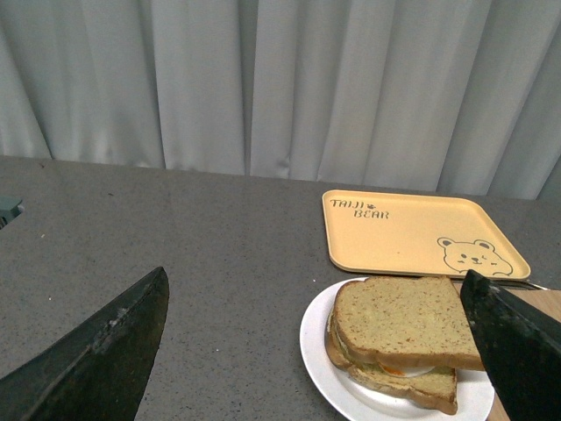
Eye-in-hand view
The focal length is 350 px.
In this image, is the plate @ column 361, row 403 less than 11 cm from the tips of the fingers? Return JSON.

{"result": false}

